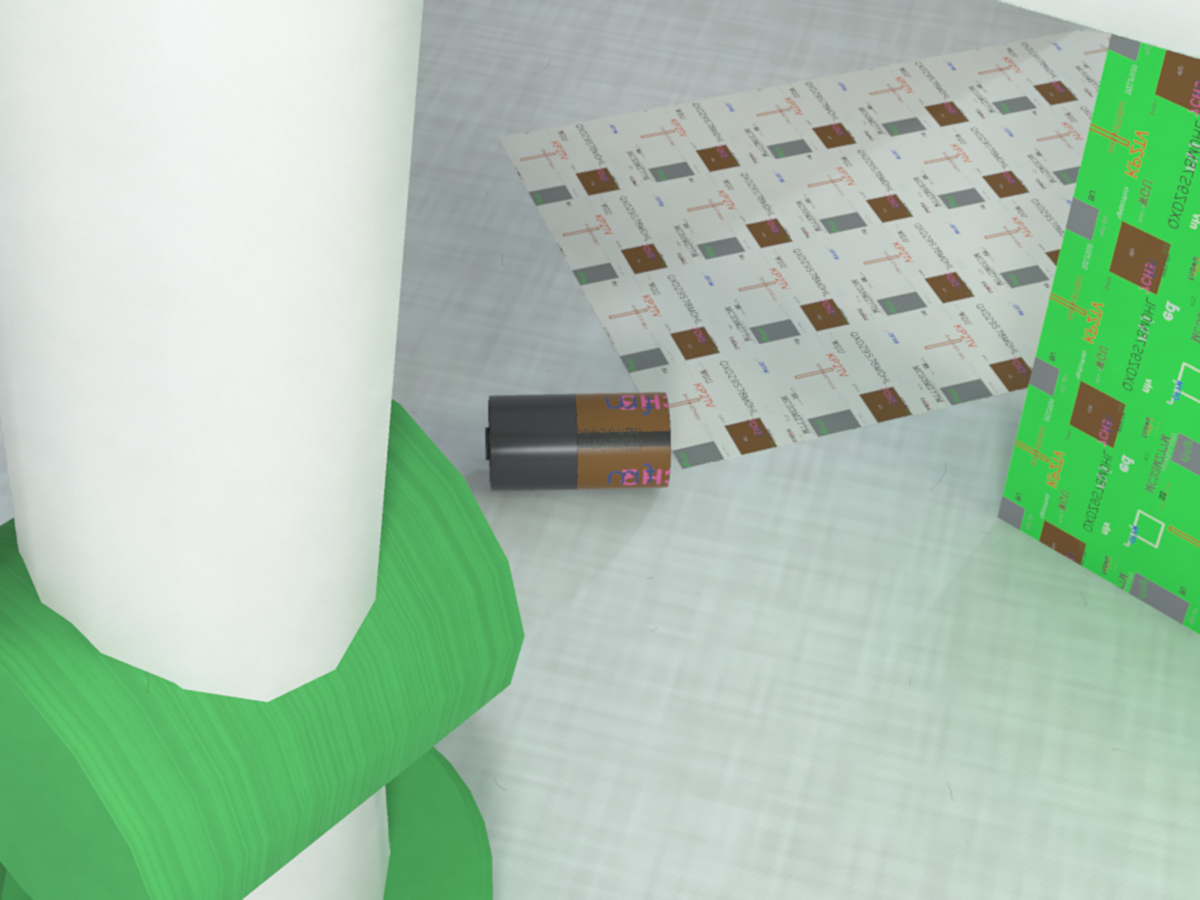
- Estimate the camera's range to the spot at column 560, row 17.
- About 0.918 m
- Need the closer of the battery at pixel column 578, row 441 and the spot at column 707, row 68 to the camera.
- The battery at pixel column 578, row 441
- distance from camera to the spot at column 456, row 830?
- About 0.553 m
